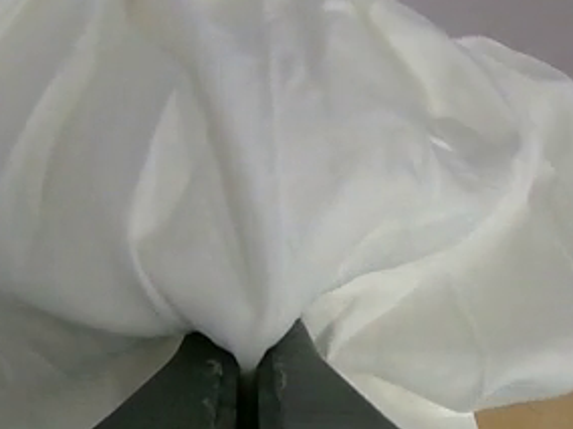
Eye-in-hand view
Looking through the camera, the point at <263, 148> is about 13 cm away.
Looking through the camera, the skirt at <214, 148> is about 13 cm away.
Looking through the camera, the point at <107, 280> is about 12 cm away.
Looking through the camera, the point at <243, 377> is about 11 cm away.
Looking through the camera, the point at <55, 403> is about 13 cm away.
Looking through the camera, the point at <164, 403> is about 9 cm away.
